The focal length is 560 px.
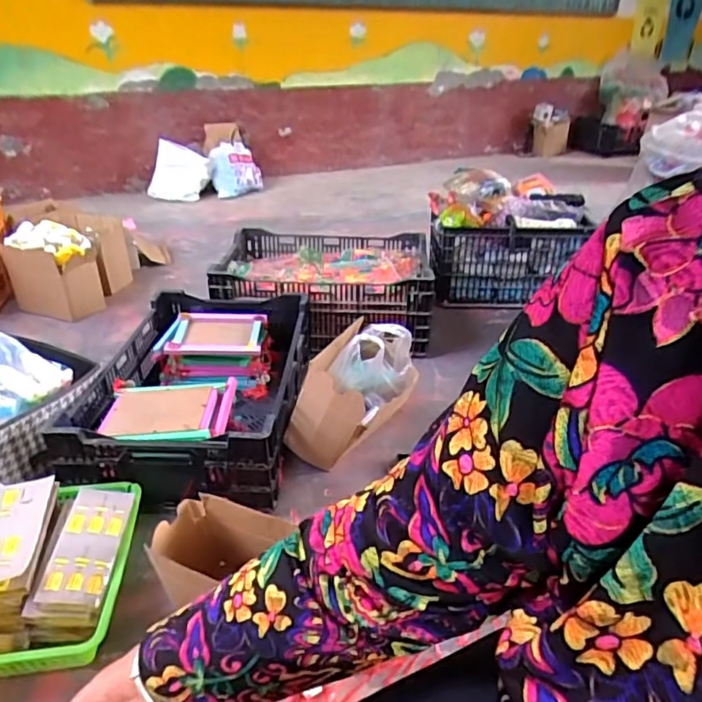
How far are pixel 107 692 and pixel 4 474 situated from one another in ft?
2.432

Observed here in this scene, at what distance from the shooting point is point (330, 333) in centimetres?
155.7

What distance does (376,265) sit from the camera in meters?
1.720

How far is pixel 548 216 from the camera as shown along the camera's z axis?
1.772 meters

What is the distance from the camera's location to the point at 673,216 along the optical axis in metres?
0.189

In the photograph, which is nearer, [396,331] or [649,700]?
[649,700]

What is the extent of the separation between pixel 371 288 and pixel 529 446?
1.263 metres

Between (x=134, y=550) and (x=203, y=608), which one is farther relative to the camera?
(x=134, y=550)

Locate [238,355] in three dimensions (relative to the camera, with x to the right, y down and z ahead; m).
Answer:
(-0.275, 0.010, 1.361)

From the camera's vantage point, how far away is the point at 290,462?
1180 millimetres

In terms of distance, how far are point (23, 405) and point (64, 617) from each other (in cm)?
44.1

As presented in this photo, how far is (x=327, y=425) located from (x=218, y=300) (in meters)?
0.599

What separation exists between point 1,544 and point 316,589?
692 mm

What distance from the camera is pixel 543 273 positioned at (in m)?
1.837

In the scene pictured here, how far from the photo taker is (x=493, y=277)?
1.832 metres

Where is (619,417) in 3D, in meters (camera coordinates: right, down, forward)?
(0.089, 0.022, 0.184)

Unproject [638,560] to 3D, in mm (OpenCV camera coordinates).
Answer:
(94, 69, 183)

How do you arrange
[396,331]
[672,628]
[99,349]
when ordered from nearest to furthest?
1. [672,628]
2. [396,331]
3. [99,349]

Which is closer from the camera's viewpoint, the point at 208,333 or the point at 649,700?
the point at 649,700

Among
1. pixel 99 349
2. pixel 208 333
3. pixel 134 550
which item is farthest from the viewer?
pixel 99 349

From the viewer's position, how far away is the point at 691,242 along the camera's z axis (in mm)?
182

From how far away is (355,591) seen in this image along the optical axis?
0.353 m

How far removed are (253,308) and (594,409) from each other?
1386 mm
